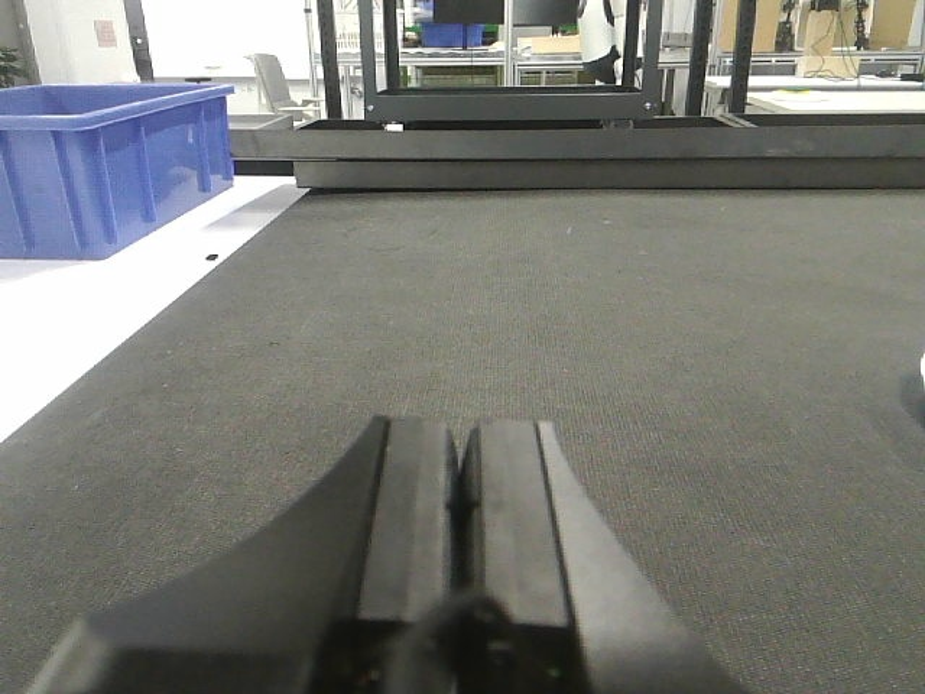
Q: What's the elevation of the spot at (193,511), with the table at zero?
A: 0.0 centimetres
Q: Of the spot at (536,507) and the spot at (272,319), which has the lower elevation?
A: the spot at (272,319)
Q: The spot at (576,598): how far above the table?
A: 15.4 centimetres
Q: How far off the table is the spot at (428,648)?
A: 15.5 centimetres
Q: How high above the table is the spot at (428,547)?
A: 15.7 centimetres
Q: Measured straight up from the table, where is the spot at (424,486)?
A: 15.6 centimetres
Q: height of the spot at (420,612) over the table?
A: 15.7 centimetres
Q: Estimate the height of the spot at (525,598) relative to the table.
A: 15.5 centimetres
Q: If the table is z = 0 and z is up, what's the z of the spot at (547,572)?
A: 15.3 centimetres
